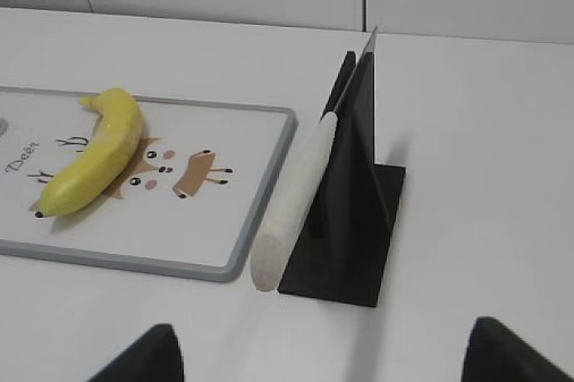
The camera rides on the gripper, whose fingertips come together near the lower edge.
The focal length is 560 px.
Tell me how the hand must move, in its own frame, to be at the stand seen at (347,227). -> 2.2 cm right / 8.2 cm down / 28.4 cm forward
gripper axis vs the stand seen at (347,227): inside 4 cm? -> no
